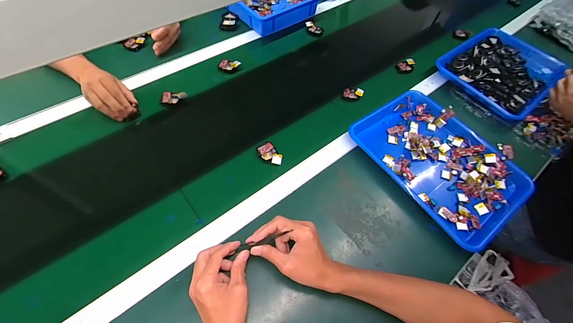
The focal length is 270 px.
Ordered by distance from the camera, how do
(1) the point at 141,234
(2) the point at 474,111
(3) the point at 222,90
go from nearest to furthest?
(1) the point at 141,234 < (2) the point at 474,111 < (3) the point at 222,90

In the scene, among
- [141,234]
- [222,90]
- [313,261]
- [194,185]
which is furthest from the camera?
[222,90]

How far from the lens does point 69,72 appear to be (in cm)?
61.5

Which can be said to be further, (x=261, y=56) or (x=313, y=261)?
(x=261, y=56)

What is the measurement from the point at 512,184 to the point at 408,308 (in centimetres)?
39.0

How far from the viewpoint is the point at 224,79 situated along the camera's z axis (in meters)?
0.705

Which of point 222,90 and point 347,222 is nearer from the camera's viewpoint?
point 347,222

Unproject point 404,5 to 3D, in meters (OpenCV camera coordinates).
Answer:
(0.723, -0.952, 1.664)

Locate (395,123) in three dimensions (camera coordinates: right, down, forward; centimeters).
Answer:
(25.7, -8.9, 64.1)

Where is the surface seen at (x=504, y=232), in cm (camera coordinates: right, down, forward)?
(60.7, 19.6, 75.6)

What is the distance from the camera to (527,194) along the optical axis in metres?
0.563

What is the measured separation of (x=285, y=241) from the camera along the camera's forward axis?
439mm

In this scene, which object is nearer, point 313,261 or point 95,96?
point 313,261

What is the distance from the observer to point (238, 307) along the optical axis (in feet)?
1.232

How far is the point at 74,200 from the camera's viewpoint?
775 mm

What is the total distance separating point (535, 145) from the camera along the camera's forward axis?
63.9cm

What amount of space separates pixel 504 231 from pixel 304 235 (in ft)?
2.249

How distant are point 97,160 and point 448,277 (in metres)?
0.913

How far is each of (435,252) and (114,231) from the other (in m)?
0.564

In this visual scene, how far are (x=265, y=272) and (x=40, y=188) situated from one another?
0.679 metres

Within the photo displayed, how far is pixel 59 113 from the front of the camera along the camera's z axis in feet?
1.985

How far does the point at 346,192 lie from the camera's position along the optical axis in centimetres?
54.0

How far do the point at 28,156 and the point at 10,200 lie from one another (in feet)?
0.596
